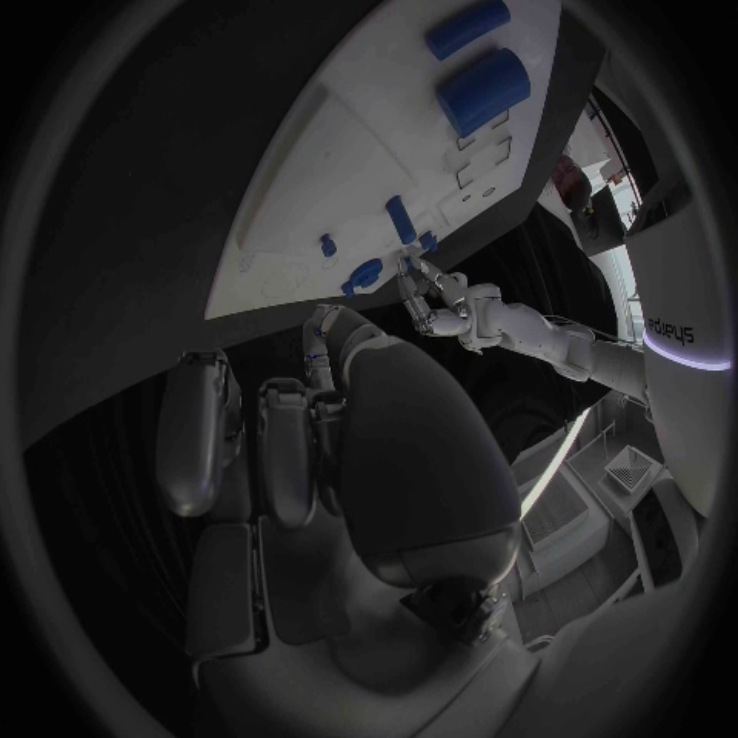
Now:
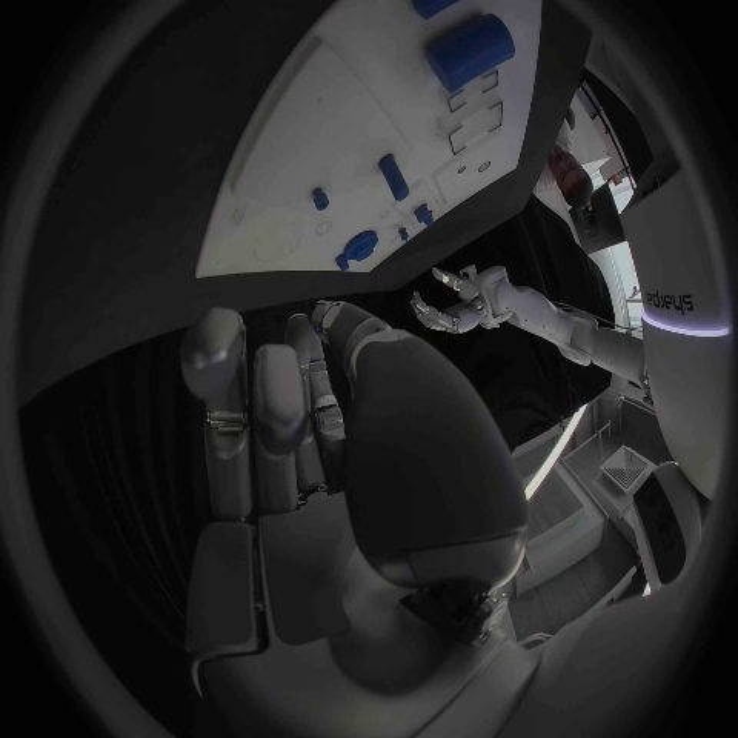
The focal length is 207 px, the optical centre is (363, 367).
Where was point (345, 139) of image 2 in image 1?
[352, 188]
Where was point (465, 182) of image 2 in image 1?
[469, 207]
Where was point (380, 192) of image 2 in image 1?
[386, 228]
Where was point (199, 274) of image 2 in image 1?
[207, 316]
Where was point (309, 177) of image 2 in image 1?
[317, 227]
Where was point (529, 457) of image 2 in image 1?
[533, 460]
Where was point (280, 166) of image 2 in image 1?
[288, 221]
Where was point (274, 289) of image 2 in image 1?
[281, 318]
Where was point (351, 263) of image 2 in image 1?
[356, 289]
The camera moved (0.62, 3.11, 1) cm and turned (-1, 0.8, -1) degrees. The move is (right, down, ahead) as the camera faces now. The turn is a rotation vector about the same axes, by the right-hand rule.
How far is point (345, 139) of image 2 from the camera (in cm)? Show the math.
Same point in image 1: (352, 188)
Lens distortion: too large to triangulate
Depth by eye ≈ 12.4 cm
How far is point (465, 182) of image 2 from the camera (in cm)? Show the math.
Same point in image 1: (469, 207)
Lens distortion: too large to triangulate
Depth by eye ≈ 26.5 cm
